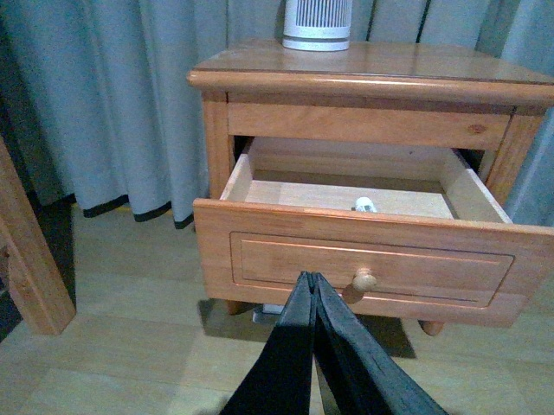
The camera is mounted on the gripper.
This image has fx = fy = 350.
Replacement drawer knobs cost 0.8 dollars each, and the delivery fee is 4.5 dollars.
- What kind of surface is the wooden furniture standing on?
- It is standing on a smooth, pale greenish-beige floor.
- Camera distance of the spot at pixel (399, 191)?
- Its depth is about 59.1 cm.
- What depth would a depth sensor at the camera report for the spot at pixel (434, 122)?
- Looks like 45.4 cm.
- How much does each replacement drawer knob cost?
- Each replacement drawer knob costs 0.8 dollars.
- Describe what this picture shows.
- A wooden piece of furniture with a wide drawer pulled open stands in front of blue-grey curtains, with a white ribbed cylinder on top and a dark pointed gripper reaching in from the bottom.
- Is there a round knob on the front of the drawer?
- Yes, there is a round knob on the drawer front.
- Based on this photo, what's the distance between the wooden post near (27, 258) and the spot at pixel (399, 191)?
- Straight line: 64.2 cm.
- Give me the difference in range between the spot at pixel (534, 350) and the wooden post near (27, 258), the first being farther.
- Estimated 9.4 cm.
